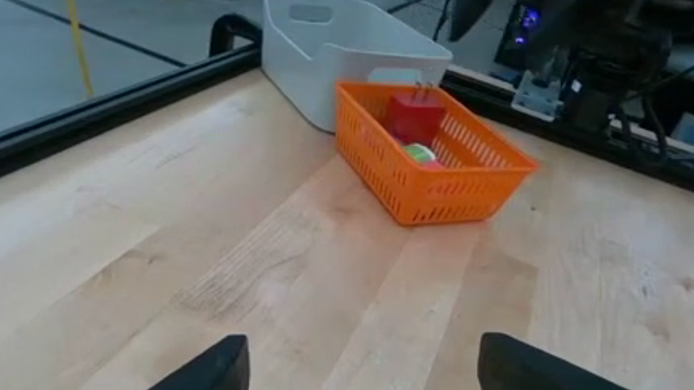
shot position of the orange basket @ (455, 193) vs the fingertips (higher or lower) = Higher
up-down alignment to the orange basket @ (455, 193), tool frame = Down: 27 mm
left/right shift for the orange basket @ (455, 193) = Right: 91 mm
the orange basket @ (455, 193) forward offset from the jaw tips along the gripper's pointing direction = 274 mm
